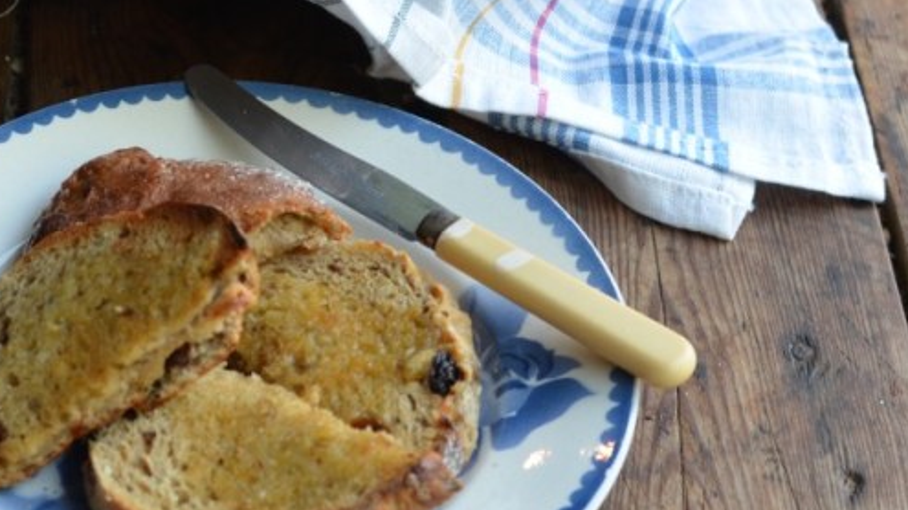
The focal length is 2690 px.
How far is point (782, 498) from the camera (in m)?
0.716
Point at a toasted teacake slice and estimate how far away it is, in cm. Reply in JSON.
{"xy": [254, 483], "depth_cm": 66.9}
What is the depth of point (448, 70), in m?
0.797
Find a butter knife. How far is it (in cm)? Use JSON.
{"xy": [454, 239], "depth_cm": 73.1}
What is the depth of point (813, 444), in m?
0.731
